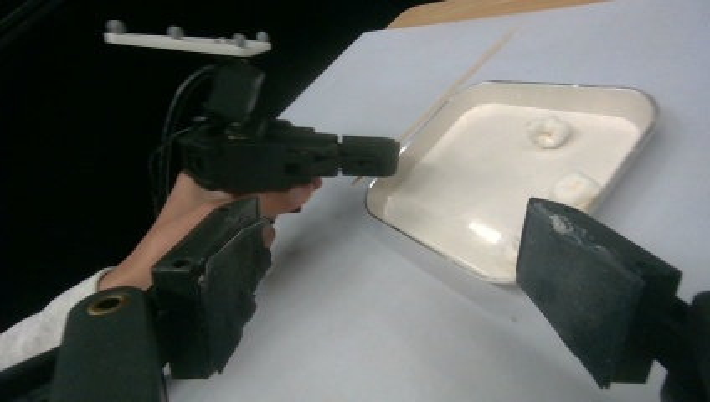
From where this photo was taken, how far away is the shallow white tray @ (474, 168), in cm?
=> Looks like 26.7 cm.
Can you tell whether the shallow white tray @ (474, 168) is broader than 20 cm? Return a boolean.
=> false
